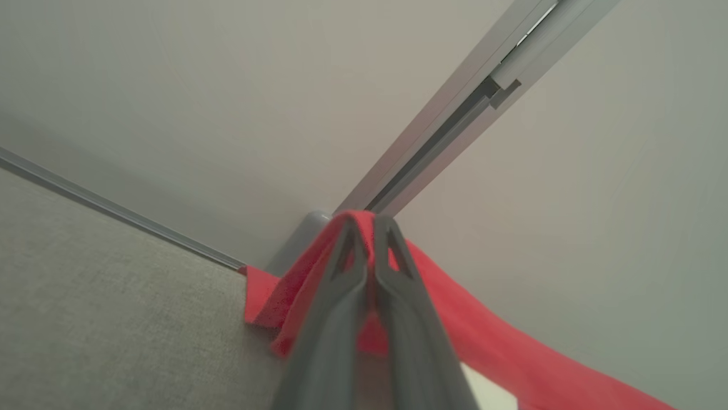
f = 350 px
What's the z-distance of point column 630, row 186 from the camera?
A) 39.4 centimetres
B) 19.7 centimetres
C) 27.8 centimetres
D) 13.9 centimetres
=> A
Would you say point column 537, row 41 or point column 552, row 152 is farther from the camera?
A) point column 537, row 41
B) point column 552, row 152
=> B
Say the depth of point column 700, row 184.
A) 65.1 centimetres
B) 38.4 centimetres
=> B
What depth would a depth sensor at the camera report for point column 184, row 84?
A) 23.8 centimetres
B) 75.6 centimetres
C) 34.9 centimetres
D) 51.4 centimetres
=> C
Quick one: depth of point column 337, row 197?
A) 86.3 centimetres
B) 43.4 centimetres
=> B
